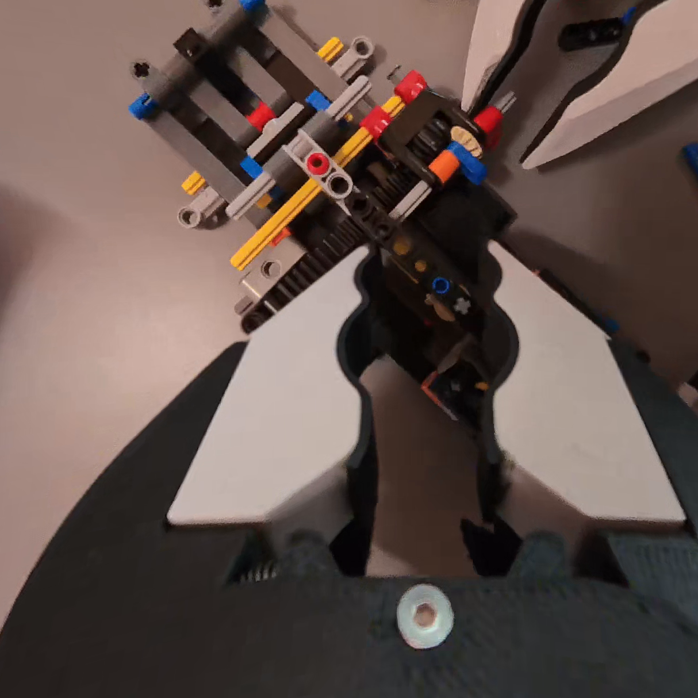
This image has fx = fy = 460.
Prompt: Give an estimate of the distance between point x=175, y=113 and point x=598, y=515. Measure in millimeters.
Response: 164 millimeters

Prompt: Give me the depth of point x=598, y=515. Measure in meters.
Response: 0.061 meters

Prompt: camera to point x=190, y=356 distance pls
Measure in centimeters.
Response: 17.7 centimeters

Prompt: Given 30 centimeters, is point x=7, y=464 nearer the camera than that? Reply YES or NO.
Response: YES

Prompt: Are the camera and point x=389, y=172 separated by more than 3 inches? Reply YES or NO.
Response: YES

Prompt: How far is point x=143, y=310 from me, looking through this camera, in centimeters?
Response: 17.7 centimeters

